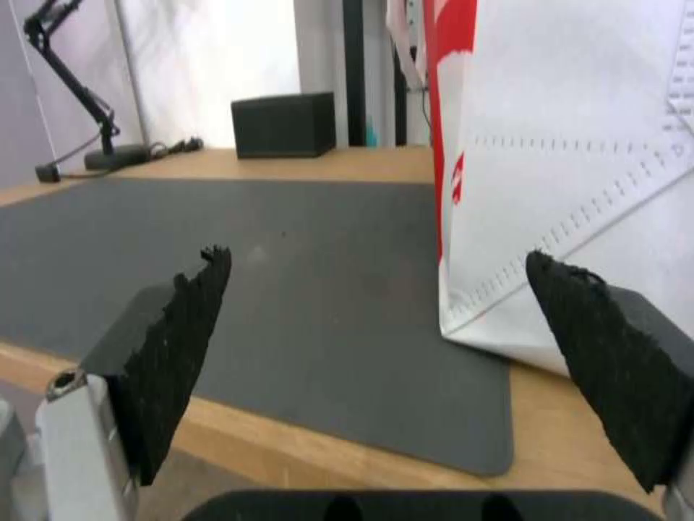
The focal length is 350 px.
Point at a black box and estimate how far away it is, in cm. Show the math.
Pixel: (278, 125)
Edges: (234, 130), (334, 123)
Size in pixels = √((334 - 234)² + (130 - 123)²) = 100 px
True size ≈ 22.9 cm
Distance = focal length · true size / size in pixels = 350 · 22.9 / 100 = 80.1 cm
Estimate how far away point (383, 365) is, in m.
0.234
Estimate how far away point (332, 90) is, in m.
0.994
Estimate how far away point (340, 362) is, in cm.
24.0
